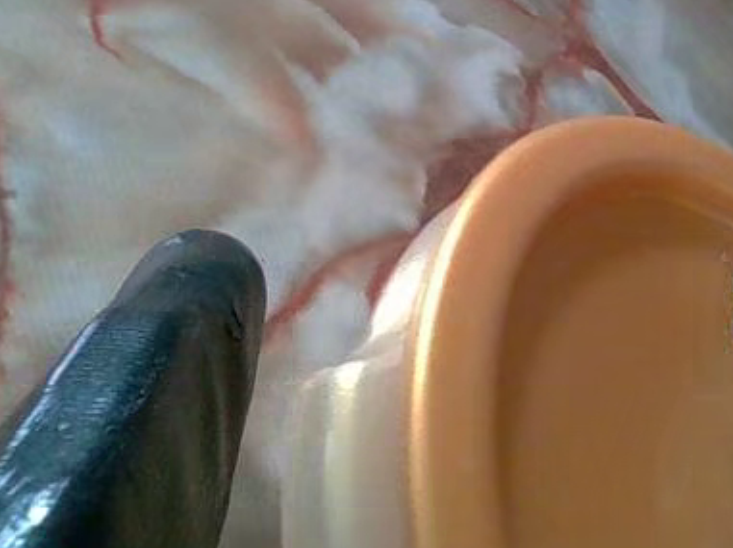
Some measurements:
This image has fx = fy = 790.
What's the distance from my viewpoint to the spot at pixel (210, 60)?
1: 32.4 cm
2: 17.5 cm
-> 2: 17.5 cm
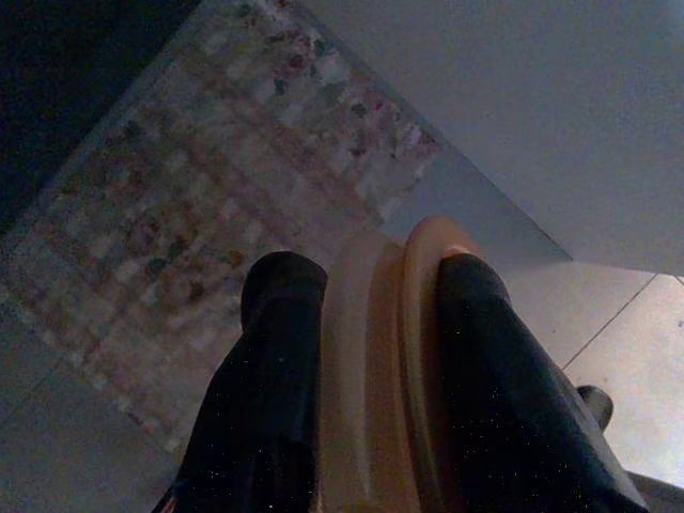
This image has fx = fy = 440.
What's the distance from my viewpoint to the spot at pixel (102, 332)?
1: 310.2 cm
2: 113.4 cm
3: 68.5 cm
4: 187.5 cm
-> 3: 68.5 cm
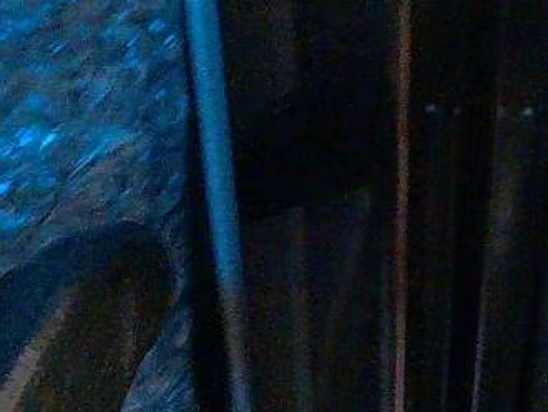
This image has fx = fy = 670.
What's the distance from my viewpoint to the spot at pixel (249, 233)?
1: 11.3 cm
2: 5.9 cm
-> 1: 11.3 cm
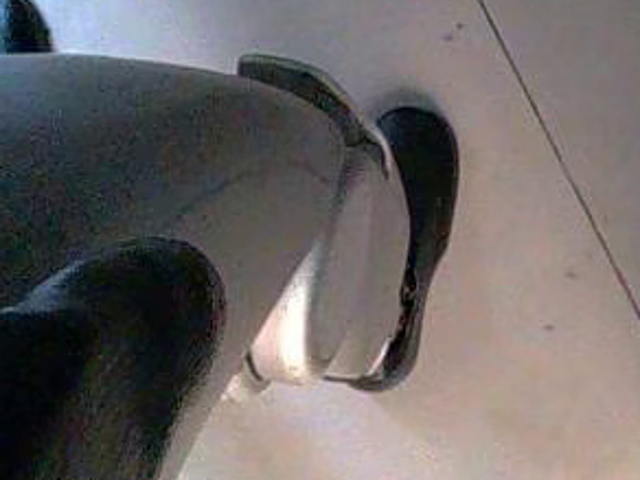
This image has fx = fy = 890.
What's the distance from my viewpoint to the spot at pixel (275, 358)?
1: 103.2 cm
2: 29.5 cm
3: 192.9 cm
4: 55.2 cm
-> 2: 29.5 cm
